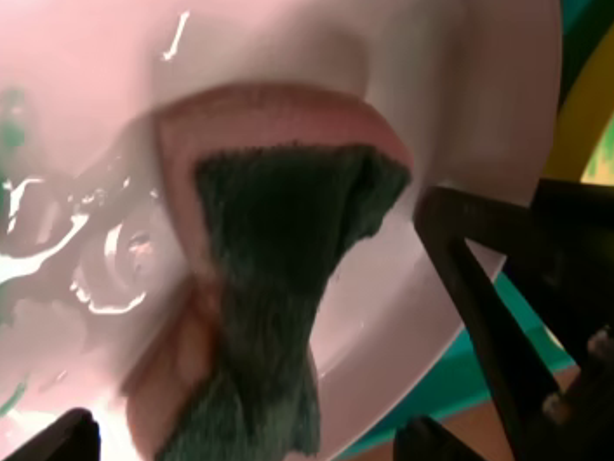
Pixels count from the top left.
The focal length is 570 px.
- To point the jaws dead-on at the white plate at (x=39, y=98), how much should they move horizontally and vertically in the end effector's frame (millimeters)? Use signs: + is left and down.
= 36, -51
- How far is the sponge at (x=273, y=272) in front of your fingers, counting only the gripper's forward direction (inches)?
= 0.9
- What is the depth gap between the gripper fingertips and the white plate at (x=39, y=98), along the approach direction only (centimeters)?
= 2.8
